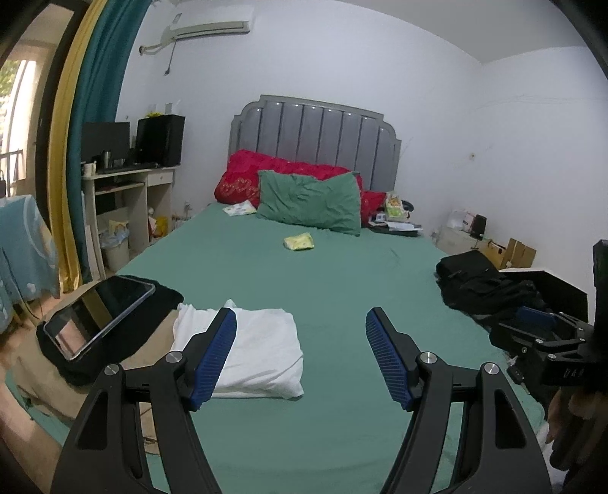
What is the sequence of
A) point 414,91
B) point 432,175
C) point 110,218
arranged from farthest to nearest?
1. point 432,175
2. point 414,91
3. point 110,218

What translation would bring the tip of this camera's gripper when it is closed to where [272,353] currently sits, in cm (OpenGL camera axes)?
(-4.8, -14.1, -23.7)

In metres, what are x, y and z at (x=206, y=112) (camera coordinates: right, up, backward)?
(-0.798, 1.160, -1.639)

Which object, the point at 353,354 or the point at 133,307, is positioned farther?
the point at 353,354

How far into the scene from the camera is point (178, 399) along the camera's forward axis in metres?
0.058

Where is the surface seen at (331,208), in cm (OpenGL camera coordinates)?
(16.7, 22.2, -126.0)

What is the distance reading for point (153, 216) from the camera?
1.778 metres

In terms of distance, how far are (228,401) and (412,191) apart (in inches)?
87.84

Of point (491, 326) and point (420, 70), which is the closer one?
point (491, 326)

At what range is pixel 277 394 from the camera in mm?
332

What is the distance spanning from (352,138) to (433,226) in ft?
4.086

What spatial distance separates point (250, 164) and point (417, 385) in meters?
1.617

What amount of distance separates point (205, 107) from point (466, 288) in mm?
2151

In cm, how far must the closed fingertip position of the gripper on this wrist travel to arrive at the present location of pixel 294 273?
63.2

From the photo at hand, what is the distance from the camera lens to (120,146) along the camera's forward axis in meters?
1.272

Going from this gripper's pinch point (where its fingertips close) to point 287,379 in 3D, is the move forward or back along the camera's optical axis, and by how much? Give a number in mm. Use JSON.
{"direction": "forward", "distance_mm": 202}

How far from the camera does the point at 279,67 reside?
1.531 m

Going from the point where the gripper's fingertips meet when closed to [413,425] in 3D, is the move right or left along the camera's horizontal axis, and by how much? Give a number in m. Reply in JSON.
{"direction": "right", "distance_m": 0.036}

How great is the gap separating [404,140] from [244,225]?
64.28 inches

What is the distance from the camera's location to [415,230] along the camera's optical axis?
1.410 metres

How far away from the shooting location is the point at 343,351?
0.457 metres

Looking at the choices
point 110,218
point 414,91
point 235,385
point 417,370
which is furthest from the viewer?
point 414,91

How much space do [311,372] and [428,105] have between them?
7.779ft

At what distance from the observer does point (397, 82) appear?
1601mm

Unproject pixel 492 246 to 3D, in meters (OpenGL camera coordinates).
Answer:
(1.772, 0.019, -1.639)

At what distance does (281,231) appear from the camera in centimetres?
115.6

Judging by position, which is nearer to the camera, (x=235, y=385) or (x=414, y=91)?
(x=235, y=385)
